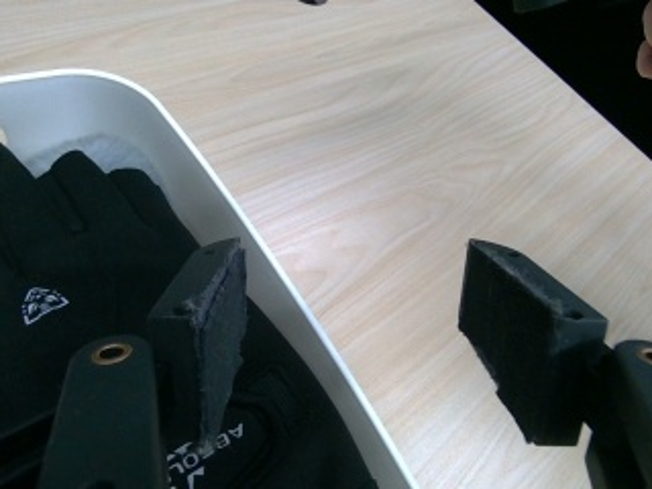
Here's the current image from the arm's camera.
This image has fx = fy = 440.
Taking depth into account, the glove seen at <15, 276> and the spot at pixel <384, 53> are 41.0 cm apart.
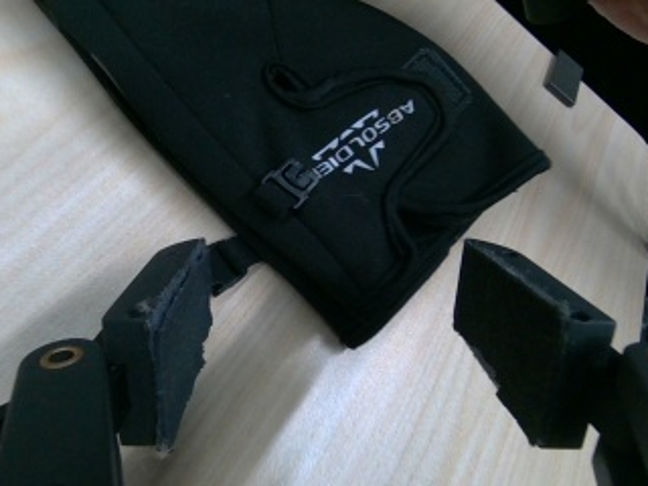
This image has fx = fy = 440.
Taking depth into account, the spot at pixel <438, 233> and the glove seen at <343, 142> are 4.5 cm apart.
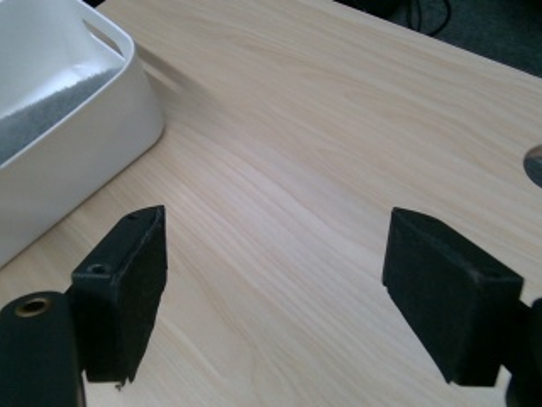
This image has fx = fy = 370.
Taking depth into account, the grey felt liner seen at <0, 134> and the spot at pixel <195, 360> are 24.4 cm apart.
